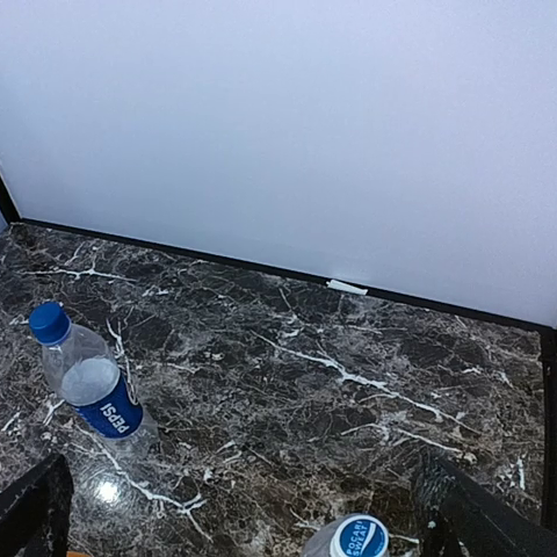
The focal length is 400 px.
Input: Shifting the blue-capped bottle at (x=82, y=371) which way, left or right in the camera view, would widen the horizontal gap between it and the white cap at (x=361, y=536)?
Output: Left
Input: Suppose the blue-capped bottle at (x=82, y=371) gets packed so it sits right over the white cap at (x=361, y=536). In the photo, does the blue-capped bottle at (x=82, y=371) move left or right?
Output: Right
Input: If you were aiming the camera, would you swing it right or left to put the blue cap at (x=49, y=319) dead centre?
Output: Left
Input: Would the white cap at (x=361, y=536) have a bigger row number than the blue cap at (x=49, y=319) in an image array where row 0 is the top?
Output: Yes
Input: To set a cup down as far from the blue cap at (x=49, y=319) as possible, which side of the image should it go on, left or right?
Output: Right
